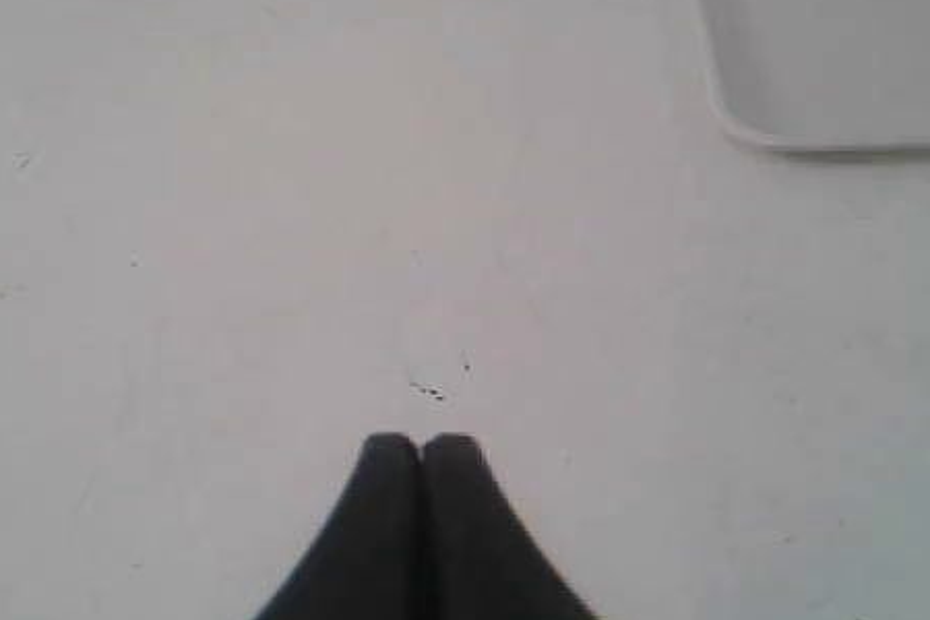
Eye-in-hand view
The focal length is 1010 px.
how far do the fingers have to go forward to get to the white tray located at [889, 40]
[centimetres] Round it. Answer in JSON.
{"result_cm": 37}
how far left or right do the fingers have to go to be in line with the white tray located at [889, 40]
[centimetres] Round it. Answer in JSON. Positive means right.
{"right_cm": 22}
